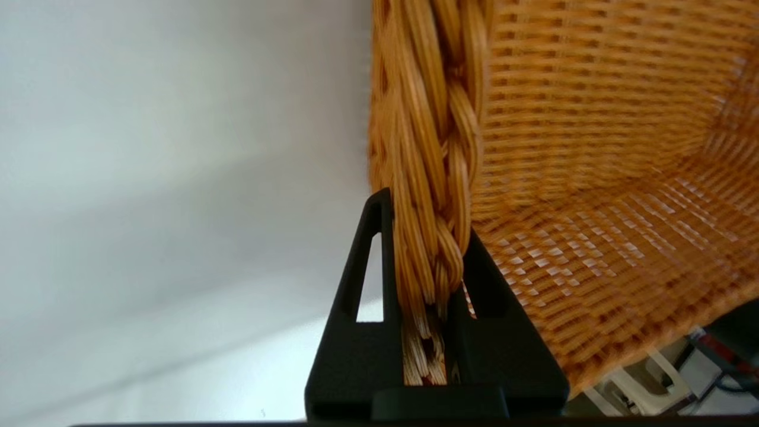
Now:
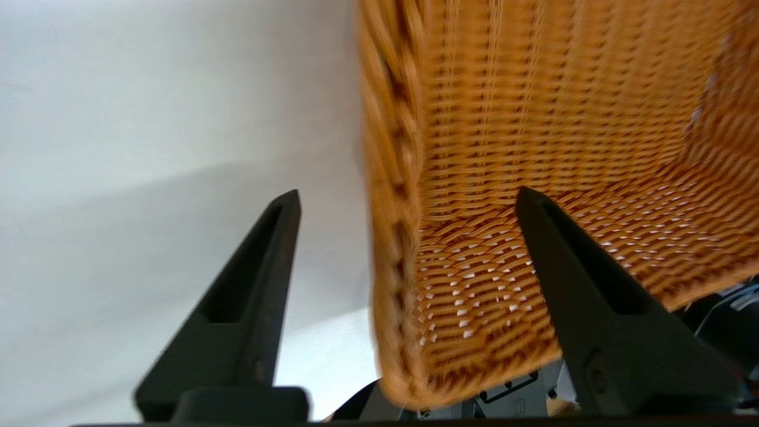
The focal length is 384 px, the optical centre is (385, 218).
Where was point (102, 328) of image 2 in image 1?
[64, 329]
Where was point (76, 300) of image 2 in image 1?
[30, 299]
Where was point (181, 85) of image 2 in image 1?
[138, 50]
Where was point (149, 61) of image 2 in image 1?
[94, 19]
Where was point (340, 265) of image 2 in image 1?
[332, 257]
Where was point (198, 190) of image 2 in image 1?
[167, 175]
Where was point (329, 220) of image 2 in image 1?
[320, 208]
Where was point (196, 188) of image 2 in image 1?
[164, 173]
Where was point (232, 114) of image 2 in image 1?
[202, 86]
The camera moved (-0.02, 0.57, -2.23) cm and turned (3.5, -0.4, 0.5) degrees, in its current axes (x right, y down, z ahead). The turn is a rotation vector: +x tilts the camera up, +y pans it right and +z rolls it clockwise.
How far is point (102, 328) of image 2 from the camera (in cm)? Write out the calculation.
In image 1: (64, 329)
Lens distortion: small
Corrected for the turn = (64, 329) rotated by (-3.5, 0.4, -0.5) degrees = (63, 357)
Shift in x = 63 − 102 = -39 px
Pixels from centre = 63 − 385 = -322 px
Depth = (focal length × move right − pixels from centre × move ahead) / shift = (384 × (-0.02) − (-322) × (-2.23)) / (-39) = (-7.68 − 718.06) / (-39) = -725.74 / (-39) = 18.6 cm
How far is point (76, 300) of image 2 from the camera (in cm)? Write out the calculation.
In image 1: (30, 299)
Lens distortion: small
Corrected for the turn = (30, 299) rotated by (-3.5, 0.4, -0.5) degrees = (30, 326)
Shift in x = 30 − 76 = -46 px
Pixels from centre = 30 − 385 = -355 px
Depth = (focal length × move right − pixels from centre × move ahead) / shift = (384 × (-0.02) − (-355) × (-2.23)) / (-46) = (-7.68 − 791.65) / (-46) = -799.33 / (-46) = 17.4 cm
